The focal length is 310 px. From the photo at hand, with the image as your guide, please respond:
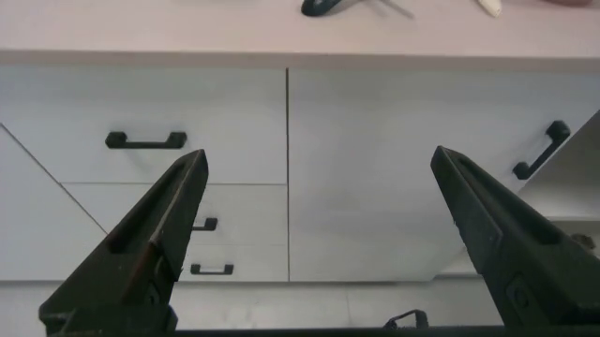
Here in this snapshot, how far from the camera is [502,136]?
427 millimetres

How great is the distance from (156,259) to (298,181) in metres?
0.413

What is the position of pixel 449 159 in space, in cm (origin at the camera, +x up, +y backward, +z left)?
(0.6, -11.8, -5.8)

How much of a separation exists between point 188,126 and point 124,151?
11.2 cm

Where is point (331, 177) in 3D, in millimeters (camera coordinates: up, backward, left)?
(-5, -487, -52)

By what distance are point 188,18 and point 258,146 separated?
17.4 centimetres

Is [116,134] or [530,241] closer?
[530,241]

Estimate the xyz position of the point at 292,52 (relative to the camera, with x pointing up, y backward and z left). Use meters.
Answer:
(0.119, -0.300, 0.005)

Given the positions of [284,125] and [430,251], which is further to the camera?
[430,251]

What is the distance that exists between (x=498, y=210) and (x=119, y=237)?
10.8 cm

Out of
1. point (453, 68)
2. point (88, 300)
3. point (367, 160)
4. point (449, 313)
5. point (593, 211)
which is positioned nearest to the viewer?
point (88, 300)

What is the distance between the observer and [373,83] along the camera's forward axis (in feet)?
1.133

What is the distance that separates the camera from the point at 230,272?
761 millimetres

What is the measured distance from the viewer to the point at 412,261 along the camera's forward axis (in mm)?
794

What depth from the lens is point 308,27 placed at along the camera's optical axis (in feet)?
1.044

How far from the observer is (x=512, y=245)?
8.2 cm

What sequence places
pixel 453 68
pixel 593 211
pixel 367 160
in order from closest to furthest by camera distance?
pixel 453 68
pixel 367 160
pixel 593 211

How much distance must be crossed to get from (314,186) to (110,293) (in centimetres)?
44.5

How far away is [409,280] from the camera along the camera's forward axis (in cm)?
89.0

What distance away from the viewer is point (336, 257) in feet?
2.463

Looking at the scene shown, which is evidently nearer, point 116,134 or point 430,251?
point 116,134

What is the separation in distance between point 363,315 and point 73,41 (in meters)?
0.911

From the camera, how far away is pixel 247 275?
828 millimetres
